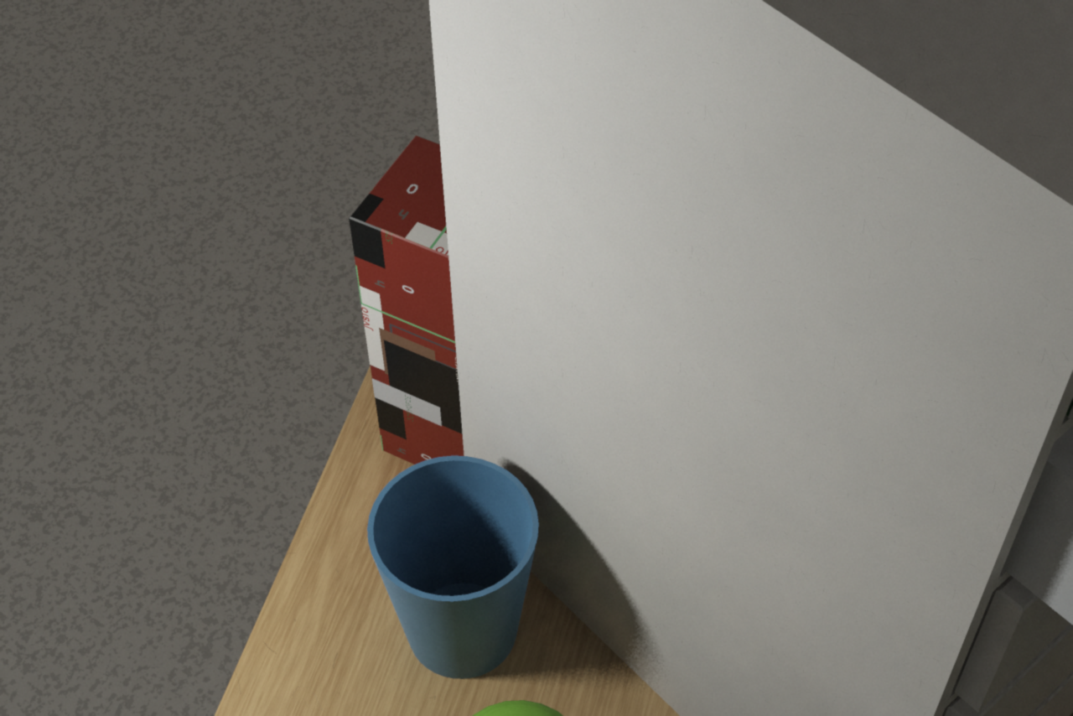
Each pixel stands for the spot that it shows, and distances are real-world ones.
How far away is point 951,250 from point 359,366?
164.9cm

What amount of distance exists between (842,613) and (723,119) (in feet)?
0.757

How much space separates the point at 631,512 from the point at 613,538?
0.038m

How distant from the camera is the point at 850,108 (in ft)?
1.635

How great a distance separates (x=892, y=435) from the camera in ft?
1.894

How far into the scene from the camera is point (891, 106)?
0.484 m

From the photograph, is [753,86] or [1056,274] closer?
[1056,274]

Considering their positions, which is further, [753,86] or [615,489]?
[615,489]

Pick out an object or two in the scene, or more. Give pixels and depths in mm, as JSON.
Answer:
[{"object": "cup", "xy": [453, 553], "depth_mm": 905}]

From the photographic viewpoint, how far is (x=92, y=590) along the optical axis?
1912mm

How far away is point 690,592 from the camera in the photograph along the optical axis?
78.1 centimetres

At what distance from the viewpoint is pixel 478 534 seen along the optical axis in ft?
2.926

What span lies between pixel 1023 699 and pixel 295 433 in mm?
1418

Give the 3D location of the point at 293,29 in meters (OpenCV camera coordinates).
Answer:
(-0.368, -0.497, 2.509)

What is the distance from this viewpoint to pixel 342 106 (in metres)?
2.405

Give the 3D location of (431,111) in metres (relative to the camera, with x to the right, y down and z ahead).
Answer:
(-0.152, -0.357, 2.397)

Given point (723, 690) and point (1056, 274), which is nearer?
point (1056, 274)

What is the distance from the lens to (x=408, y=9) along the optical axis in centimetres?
253.5
